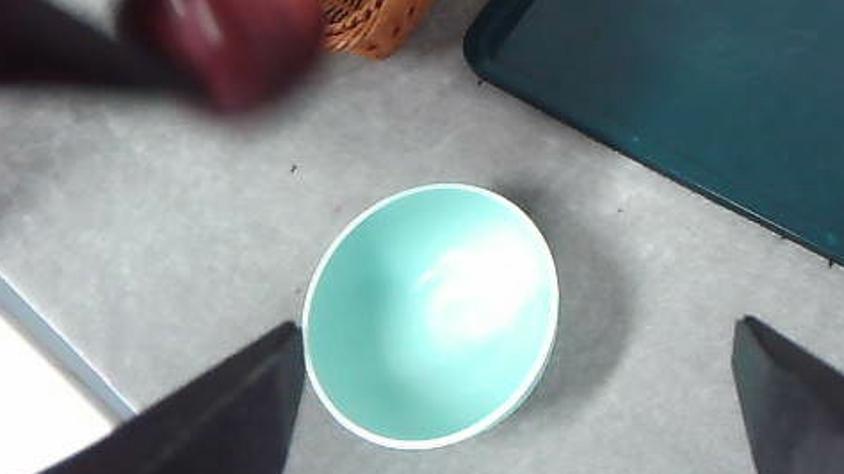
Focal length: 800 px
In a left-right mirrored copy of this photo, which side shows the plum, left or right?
right

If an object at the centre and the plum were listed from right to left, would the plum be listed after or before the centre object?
after

